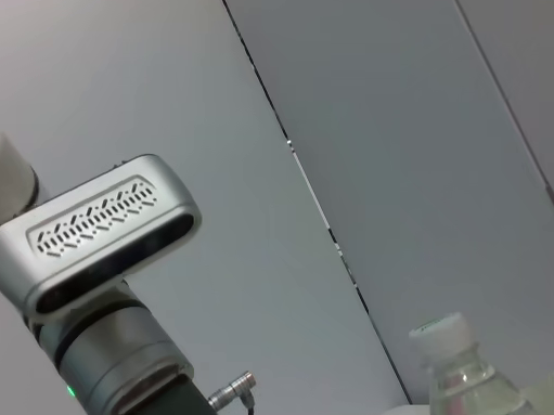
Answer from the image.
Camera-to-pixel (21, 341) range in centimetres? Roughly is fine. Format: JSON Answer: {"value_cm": 79}
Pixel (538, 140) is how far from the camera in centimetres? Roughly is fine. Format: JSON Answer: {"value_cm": 60}
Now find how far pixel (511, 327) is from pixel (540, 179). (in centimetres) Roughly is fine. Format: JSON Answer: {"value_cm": 19}
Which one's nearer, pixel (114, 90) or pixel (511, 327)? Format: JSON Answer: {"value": "pixel (511, 327)"}
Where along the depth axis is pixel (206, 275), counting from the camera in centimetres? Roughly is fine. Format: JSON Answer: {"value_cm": 88}
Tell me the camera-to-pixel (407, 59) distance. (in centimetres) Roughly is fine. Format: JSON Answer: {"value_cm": 71}
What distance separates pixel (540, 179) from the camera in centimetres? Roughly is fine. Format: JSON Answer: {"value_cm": 61}
